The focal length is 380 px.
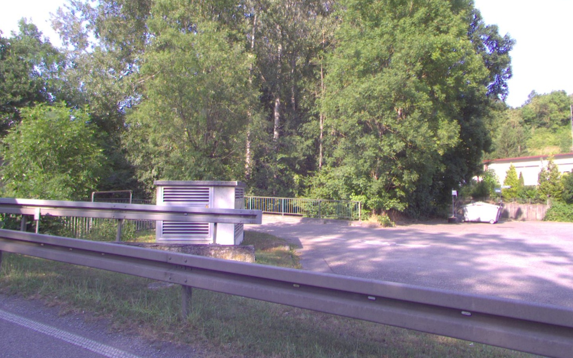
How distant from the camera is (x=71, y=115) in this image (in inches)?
618

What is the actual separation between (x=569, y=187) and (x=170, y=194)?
41.6 metres

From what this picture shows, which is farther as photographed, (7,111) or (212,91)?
(7,111)

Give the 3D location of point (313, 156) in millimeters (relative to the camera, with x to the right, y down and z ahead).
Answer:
(2432, -1935, 35136)

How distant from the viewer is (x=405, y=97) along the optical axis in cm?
1863

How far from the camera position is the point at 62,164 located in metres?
16.5

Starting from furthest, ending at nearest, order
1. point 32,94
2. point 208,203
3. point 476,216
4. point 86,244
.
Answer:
point 476,216 > point 32,94 > point 208,203 > point 86,244

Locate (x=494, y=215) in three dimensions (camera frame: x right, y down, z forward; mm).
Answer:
(13997, 2371, 25763)

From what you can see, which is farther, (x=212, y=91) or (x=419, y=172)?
(x=419, y=172)

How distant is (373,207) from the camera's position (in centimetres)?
2068

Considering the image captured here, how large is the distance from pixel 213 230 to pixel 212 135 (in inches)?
186

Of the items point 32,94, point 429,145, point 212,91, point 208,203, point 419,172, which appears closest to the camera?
point 208,203

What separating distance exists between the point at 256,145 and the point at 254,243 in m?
2.98

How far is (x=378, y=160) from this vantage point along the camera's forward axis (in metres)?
21.4

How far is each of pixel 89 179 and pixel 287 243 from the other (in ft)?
30.3

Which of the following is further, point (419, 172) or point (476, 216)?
point (476, 216)

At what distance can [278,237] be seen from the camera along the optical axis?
1353 centimetres

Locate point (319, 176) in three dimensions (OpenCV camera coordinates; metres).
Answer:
(2.63, -0.22, 30.49)

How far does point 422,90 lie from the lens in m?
19.4

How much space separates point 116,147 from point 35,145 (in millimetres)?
16290

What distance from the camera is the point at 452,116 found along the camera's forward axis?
2167 cm

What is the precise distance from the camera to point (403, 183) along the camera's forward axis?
2048 cm

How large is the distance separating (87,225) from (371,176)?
50.2 ft
